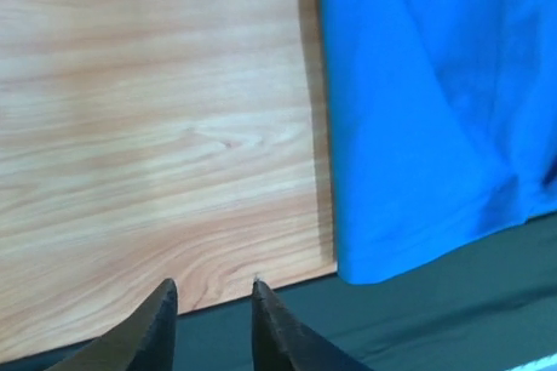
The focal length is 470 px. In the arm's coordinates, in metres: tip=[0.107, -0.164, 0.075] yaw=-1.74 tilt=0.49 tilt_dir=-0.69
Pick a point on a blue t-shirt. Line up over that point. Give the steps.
Blue t-shirt: pixel (459, 52)
Where the gripper would land: (175, 212)
Offset right in the image: about 0.126 m
Offset up in the image: about 0.065 m
Image right, in the arm's axes = (cos(yaw), sin(yaw)) = (cos(-1.74), sin(-1.74)) = (-0.168, -0.986)
Image up, in the arm's axes = (-sin(yaw), cos(yaw)) = (0.986, -0.168)
Move = offset right * image right + offset up * image up = 0.126 * (-0.168, -0.986) + 0.065 * (0.986, -0.168) = (0.043, -0.135) m
Target = tip + move = (0.107, -0.164) + (0.043, -0.135) = (0.150, -0.299) m
Length of the move = sqrt(0.043^2 + (-0.135)^2) = 0.142 m
Already lined up (within 0.02 m)? 0.142 >= 0.02, so no
